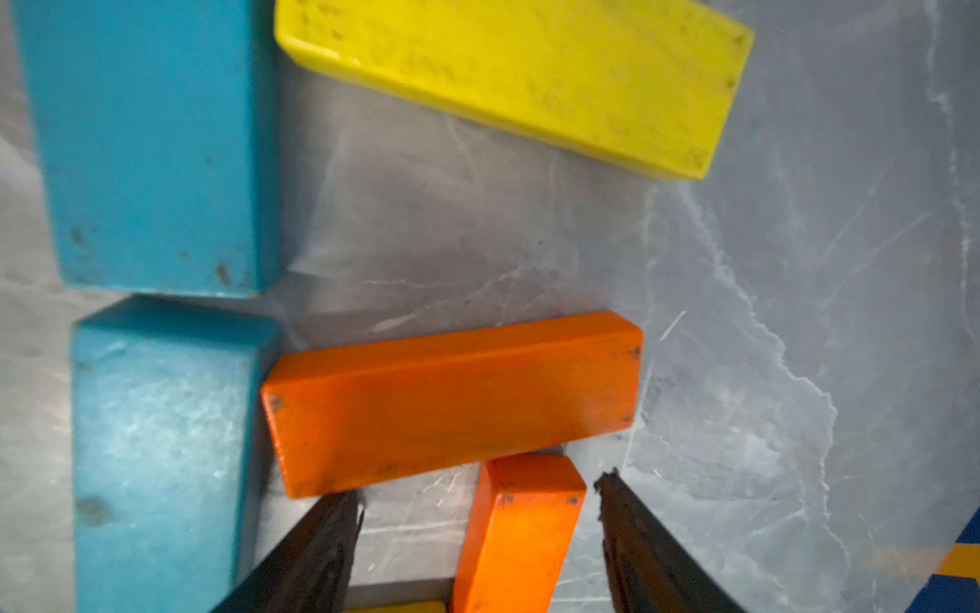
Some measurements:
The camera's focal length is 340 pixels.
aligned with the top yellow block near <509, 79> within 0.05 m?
No.
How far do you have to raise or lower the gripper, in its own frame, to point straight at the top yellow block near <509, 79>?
Go 9.3 cm up.
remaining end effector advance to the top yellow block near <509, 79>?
1.2 cm in the pointing direction.
